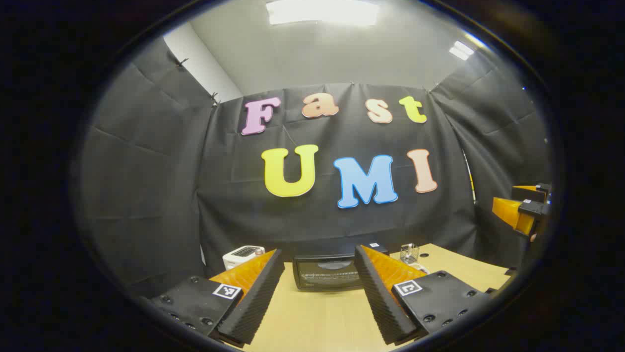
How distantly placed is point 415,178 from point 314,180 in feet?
2.180

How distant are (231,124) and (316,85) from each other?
0.841 metres

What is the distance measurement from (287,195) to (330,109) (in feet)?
2.504

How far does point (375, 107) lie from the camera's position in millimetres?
1070

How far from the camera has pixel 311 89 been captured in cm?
120.6

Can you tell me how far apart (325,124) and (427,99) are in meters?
1.082

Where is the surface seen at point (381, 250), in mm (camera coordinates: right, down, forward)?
(254, 313, 487)

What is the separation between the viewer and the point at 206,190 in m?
0.915

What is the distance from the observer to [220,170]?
967 mm

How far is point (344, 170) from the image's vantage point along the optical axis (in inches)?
37.17

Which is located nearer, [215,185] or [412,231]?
[412,231]

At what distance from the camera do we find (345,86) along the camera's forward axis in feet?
3.887

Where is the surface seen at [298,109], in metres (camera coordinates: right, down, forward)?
(-0.106, -0.578, 1.127)

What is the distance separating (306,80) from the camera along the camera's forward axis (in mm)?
2241

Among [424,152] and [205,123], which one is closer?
[424,152]

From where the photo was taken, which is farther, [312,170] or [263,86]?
[263,86]

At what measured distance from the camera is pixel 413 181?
885 mm

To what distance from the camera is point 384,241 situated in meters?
0.812

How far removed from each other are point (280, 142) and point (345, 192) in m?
0.568

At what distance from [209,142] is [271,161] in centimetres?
57.3

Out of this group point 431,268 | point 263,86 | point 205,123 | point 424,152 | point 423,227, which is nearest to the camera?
point 431,268

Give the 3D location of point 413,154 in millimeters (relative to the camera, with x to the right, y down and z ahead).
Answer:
(705, -176, 936)

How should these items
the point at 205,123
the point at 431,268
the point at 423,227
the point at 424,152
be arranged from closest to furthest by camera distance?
the point at 431,268
the point at 423,227
the point at 424,152
the point at 205,123
